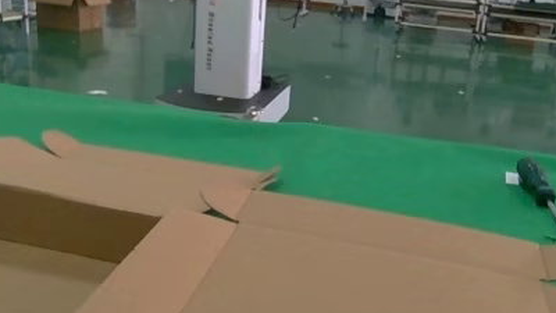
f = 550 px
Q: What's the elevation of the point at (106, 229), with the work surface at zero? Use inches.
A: 1.3 inches.
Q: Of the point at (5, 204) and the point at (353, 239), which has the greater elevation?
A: The point at (353, 239).
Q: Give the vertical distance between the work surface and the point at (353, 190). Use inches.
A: 0.0 inches.
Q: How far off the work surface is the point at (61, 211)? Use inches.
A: 1.7 inches.
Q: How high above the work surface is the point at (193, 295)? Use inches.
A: 2.4 inches.
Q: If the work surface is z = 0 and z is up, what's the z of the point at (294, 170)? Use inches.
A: 0.0 inches.
